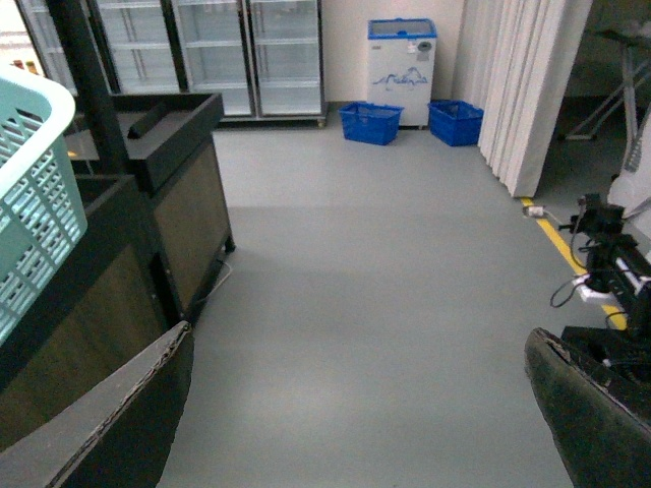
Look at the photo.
- the basket near column 42, row 208 side relative to gripper (left/right): left
- the basket near column 42, row 208 distance from lens (centimeters): 36
